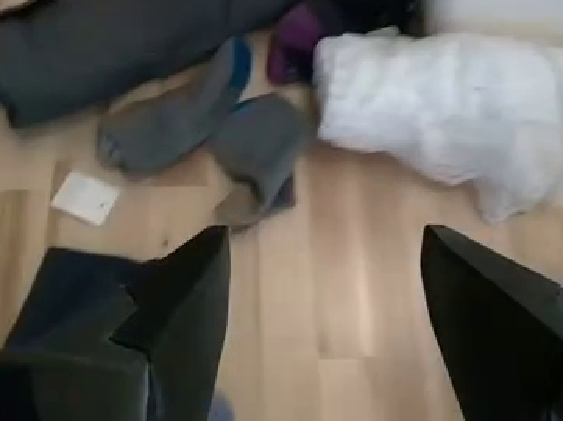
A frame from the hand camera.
### Which of the two, the white garment at 478,105 or the white tag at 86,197, is longer in real life?
[A] the white tag [B] the white garment
B

### relative to the white garment at 478,105, is the white tag down or up in the photo
[A] up [B] down
B

### Is the white tag sitting left or right of the white garment at 478,105 in the photo?
[A] right [B] left
B

### From the camera's view, compared with the lighter grey sock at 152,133, is the white garment at 478,105 right or left?
[A] right [B] left
A

### If the robot picked up the white garment at 478,105, which horizontal direction would it need to carry it to reach the cloth at 100,39?
[A] left [B] right
A

